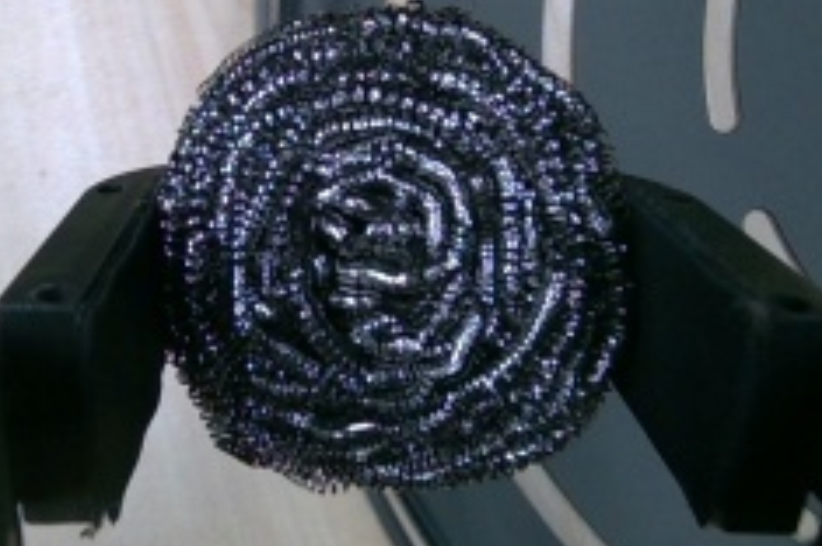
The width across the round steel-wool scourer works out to 2.0 inches.
